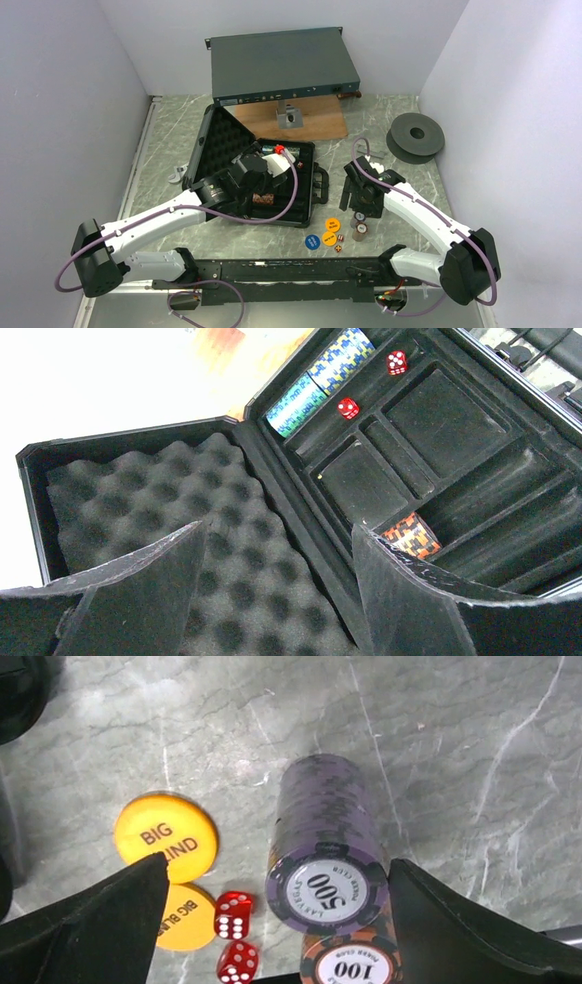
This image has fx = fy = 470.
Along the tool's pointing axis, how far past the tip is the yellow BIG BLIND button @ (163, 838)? 1.9 inches
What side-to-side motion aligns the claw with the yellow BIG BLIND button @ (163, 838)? 2.2 inches to the left
